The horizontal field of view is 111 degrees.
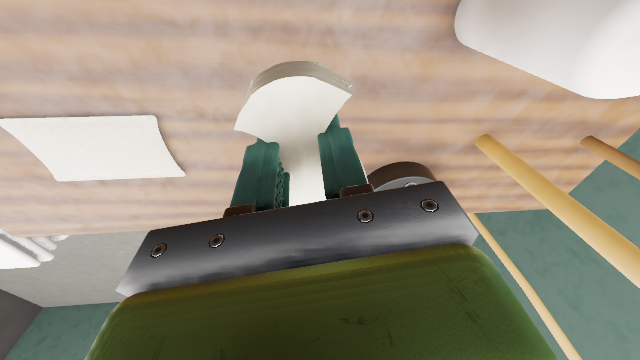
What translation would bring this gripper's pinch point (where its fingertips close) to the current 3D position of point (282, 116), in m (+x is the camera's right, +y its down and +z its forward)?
(-0.007, 0.001, -0.036)

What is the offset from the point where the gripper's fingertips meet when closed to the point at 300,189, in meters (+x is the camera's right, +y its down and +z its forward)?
(-0.001, 0.039, -0.001)

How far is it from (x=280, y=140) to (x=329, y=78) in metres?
0.04

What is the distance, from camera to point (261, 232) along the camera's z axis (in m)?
0.07

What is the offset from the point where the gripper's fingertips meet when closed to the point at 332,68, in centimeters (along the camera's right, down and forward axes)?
(3.0, -12.2, 16.2)

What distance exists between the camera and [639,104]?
0.39 meters

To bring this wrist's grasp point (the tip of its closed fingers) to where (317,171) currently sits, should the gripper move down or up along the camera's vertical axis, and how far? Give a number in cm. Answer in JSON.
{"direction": "down", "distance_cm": 2.8}

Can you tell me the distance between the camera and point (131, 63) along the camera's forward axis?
289mm

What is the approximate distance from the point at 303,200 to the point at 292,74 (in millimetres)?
82

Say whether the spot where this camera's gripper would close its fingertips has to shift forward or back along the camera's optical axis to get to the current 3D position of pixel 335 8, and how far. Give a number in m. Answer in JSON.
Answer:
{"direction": "forward", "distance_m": 0.117}

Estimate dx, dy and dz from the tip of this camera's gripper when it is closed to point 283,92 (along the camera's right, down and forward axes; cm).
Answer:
(-0.5, -0.9, -4.3)

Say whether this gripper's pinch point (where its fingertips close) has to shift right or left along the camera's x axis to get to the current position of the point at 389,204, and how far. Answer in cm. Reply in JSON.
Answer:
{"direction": "right", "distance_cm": 3.2}

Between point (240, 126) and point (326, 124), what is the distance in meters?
0.04

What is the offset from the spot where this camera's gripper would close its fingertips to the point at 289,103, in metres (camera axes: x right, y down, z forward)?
(-0.003, -0.005, -0.039)

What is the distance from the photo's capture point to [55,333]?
234.6 cm

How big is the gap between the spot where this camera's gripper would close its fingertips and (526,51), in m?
0.21

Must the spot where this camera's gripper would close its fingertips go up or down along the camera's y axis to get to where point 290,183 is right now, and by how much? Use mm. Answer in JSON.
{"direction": "down", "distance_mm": 35}

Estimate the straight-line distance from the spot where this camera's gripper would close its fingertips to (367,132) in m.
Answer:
0.26

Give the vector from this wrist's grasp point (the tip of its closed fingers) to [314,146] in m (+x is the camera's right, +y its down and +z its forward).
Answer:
(0.009, 0.014, -0.025)

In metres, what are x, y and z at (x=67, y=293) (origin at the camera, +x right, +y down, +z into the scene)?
(-2.638, 1.186, 2.348)
